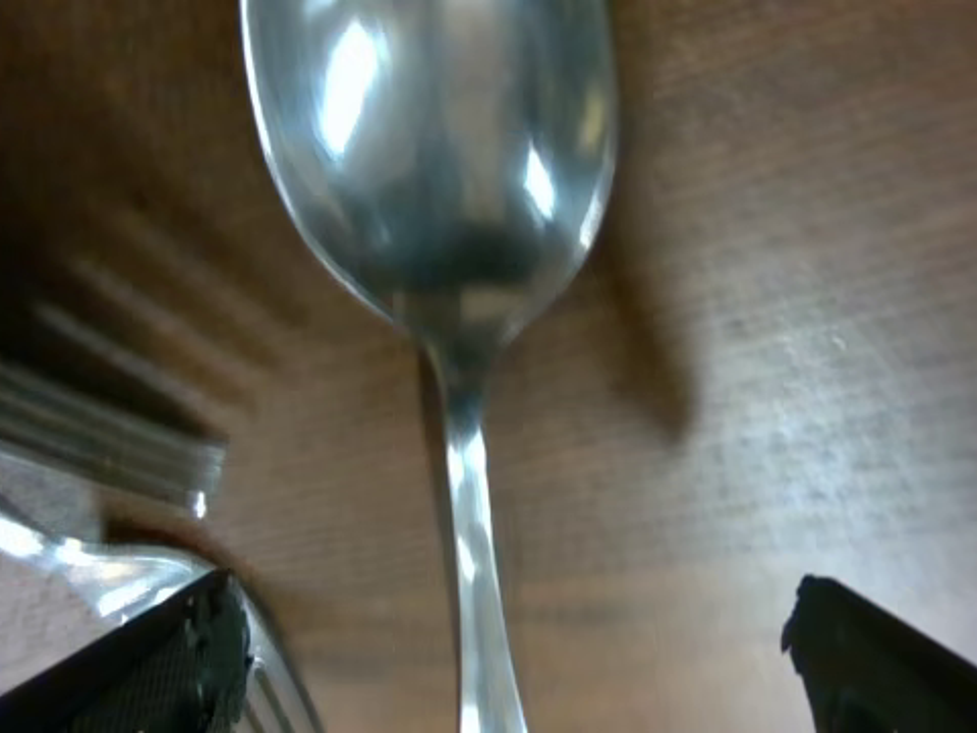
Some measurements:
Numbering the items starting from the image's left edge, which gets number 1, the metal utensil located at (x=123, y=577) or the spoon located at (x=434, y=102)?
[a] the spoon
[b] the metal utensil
[b] the metal utensil
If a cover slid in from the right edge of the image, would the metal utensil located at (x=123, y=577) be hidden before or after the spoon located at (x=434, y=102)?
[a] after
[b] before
[a] after
